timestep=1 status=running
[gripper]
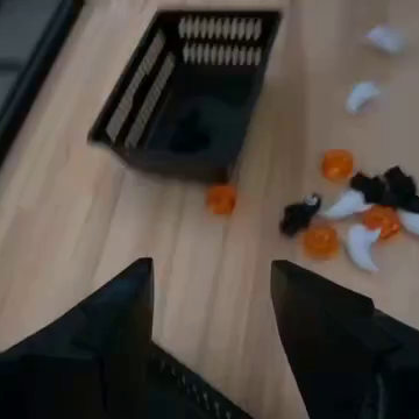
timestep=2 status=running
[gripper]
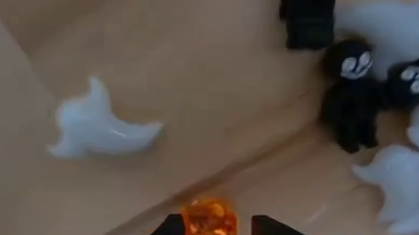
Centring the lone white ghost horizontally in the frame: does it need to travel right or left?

right

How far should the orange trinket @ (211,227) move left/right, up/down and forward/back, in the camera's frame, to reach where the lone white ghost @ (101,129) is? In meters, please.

left 0.035 m, up 0.033 m, back 0.010 m

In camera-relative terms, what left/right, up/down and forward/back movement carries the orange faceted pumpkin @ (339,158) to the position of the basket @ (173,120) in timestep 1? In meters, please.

left 0.125 m, up 0.043 m, forward 0.060 m

